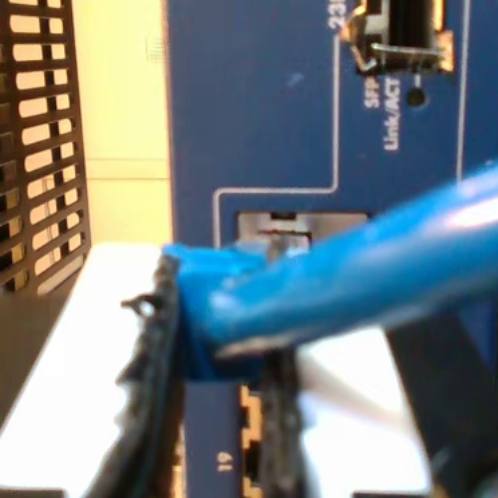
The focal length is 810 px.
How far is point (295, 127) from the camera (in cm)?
11.9
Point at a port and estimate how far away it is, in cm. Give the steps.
Pixel: (412, 42)
Edge pixels: (352, 12), (444, 10)
Size in pixels = sqrt((444 - 352)**2 + (12 - 10)**2) = 92 px
True size ~ 1.3 cm
Distance = focal length * true size / size in pixels = 810 * 1.3 / 92 = 11.4 cm
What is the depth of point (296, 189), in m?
0.121
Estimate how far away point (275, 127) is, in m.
0.120
